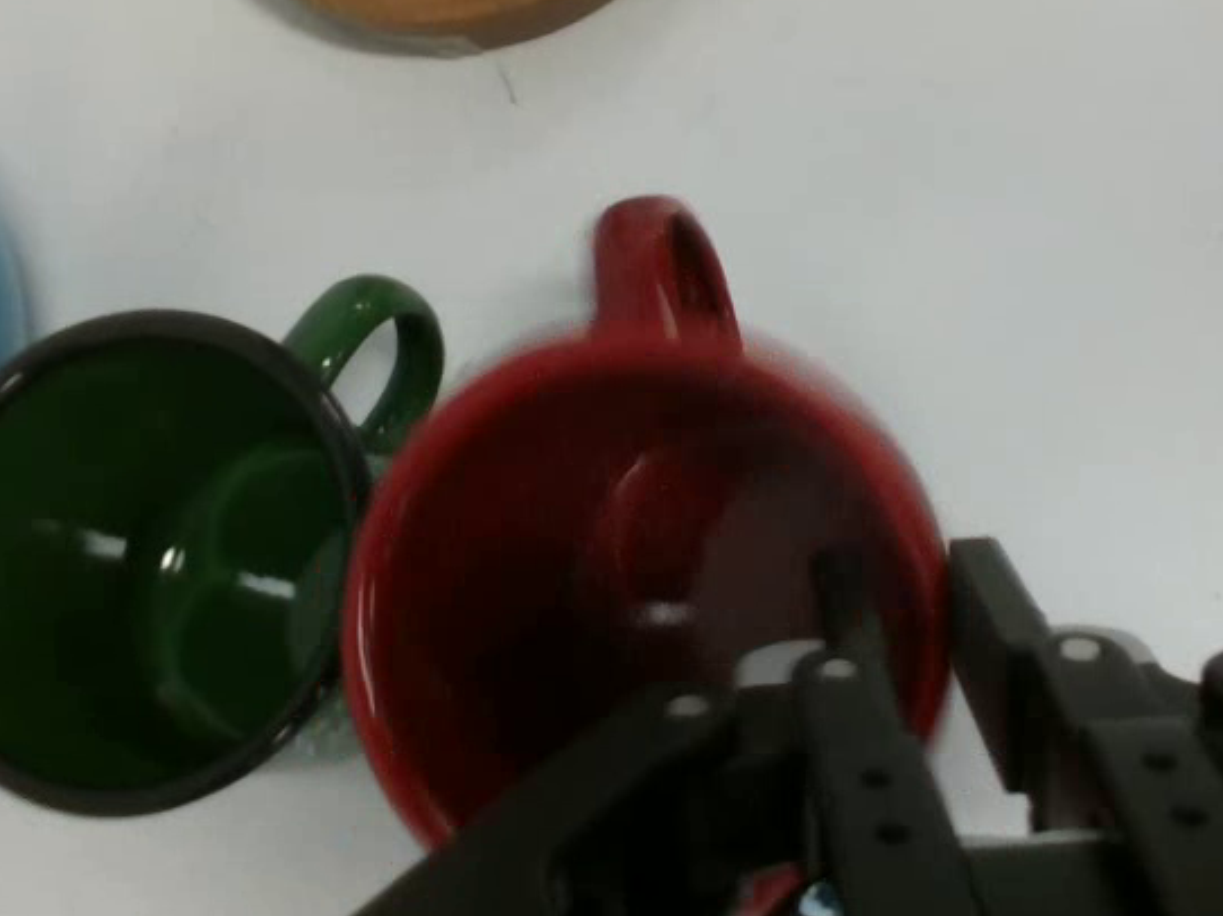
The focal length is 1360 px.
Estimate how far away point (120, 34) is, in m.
0.352
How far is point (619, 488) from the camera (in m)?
0.257
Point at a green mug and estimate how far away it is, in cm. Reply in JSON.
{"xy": [143, 556], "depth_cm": 29.9}
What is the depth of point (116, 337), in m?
0.247
